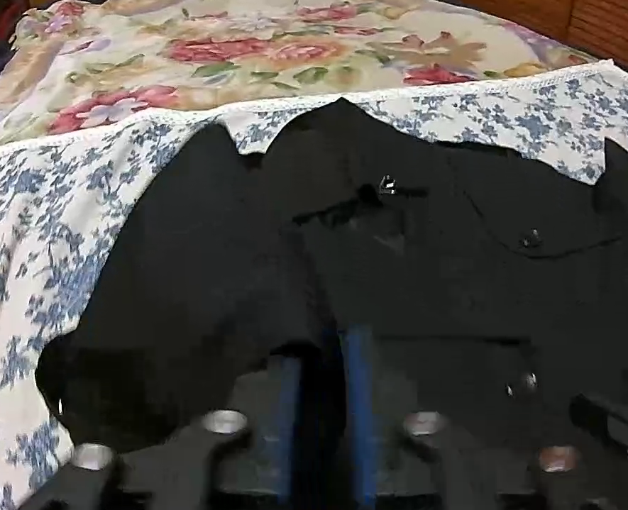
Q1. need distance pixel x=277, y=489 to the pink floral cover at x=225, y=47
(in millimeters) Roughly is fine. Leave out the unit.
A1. 888

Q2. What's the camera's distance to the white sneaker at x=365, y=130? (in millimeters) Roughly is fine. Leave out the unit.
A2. no white sneaker in view

